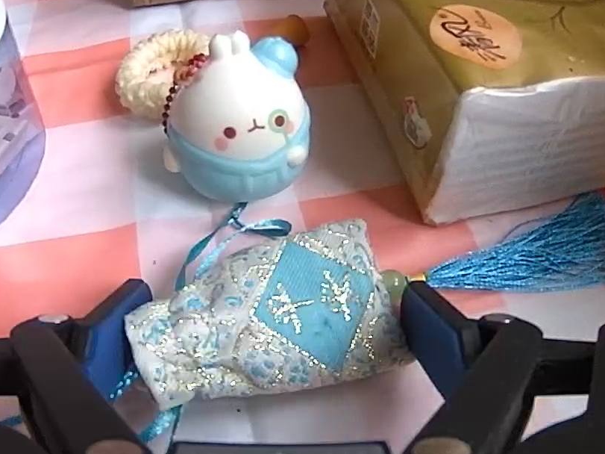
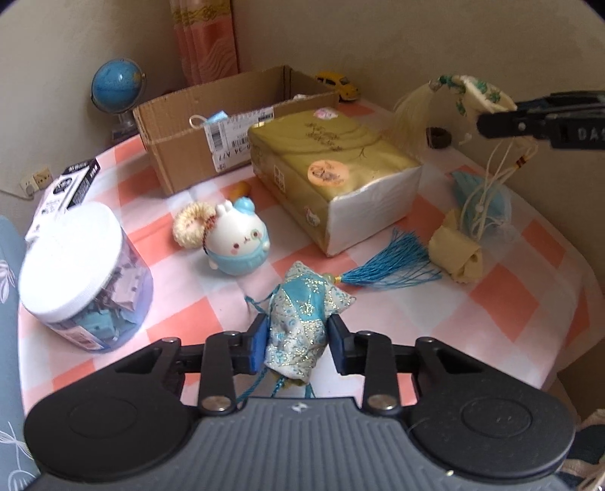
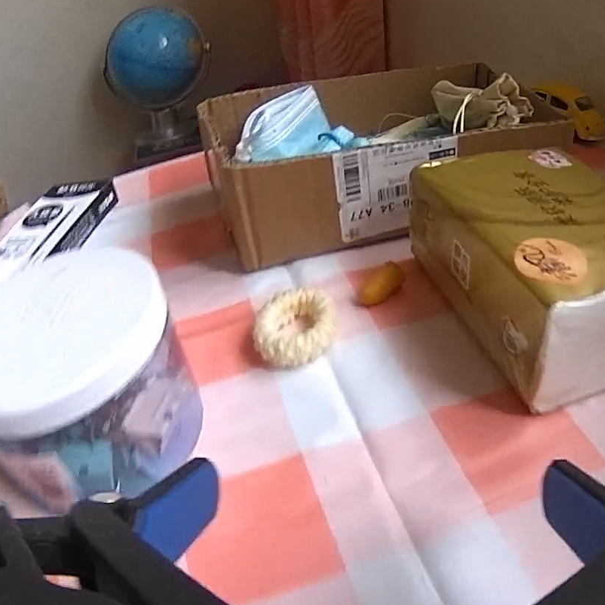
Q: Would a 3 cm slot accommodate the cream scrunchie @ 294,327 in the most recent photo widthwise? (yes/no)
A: no
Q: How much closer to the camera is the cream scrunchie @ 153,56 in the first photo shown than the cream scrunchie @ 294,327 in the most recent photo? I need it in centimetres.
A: 5.0 cm
